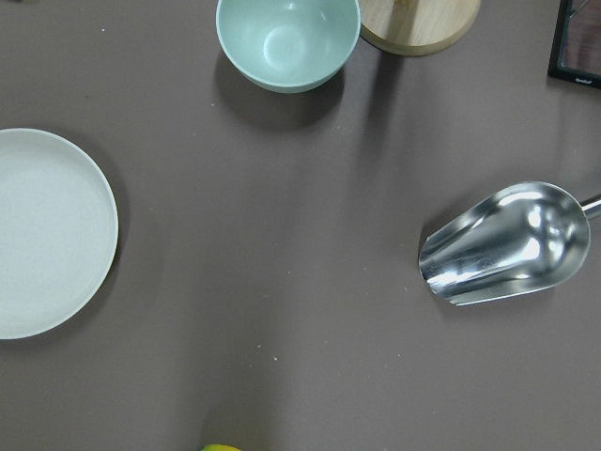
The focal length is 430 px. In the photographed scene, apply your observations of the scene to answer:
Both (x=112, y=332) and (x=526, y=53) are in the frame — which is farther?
(x=526, y=53)

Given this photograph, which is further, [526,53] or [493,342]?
[526,53]

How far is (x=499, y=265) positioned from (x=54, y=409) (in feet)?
1.43

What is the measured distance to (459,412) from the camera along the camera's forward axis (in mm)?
401

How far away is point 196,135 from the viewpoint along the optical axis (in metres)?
0.44

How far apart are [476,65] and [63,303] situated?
47.4cm

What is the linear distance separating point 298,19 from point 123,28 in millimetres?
185

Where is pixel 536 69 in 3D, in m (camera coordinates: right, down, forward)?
(0.243, -0.160, 0.447)

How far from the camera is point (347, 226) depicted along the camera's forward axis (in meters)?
0.43

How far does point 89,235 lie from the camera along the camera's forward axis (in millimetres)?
426

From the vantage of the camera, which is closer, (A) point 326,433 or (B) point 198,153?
(A) point 326,433

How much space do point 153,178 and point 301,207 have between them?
0.498 feet

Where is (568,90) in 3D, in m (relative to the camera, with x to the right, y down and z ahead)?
(0.273, -0.137, 0.444)

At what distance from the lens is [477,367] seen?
40.7 centimetres

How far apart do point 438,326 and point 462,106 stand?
8.72 inches

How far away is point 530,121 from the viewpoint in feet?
1.44

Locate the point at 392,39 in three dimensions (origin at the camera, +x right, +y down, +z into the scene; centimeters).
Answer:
(9.3, -18.8, 44.3)

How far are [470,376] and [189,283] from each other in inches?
11.03

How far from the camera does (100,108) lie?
0.45 metres

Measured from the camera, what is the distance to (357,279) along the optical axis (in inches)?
16.51

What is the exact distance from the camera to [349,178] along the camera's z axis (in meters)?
0.43
